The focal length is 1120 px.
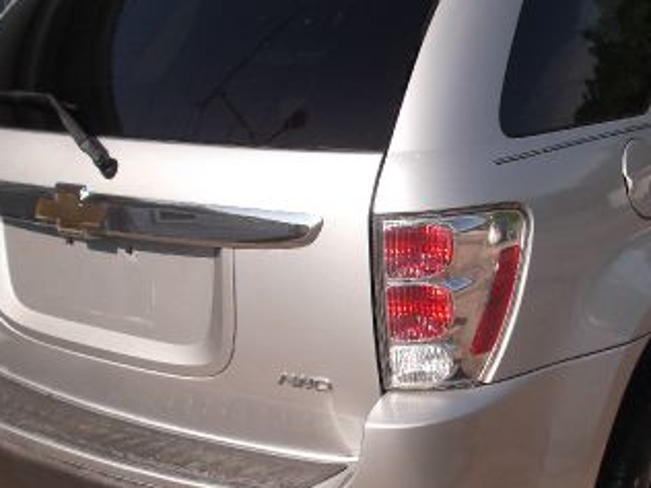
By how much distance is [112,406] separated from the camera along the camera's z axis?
248cm

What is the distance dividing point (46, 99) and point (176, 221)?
55 centimetres

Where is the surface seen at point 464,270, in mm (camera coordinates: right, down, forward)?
(256, 49, 2052)

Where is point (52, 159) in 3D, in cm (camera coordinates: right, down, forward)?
(-59, -18, 251)

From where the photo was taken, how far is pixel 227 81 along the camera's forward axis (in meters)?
2.36

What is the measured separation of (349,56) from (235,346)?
2.02ft

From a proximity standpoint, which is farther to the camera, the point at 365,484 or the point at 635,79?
the point at 635,79

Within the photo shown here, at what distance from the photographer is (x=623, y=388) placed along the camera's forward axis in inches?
91.5

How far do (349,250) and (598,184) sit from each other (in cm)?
60

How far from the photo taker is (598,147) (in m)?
2.36

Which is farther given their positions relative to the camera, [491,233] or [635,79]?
[635,79]

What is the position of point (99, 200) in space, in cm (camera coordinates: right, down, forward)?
(-46, -9, 237)

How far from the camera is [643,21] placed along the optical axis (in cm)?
266

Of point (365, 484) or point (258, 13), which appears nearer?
point (365, 484)

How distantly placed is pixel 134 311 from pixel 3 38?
1005mm

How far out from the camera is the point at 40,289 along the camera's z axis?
2.60 meters

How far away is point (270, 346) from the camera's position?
2158 mm

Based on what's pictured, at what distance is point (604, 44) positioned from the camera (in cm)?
252

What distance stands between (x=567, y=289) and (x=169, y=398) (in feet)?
2.80

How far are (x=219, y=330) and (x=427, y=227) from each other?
49 centimetres

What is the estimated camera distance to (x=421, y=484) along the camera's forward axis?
2.04 meters
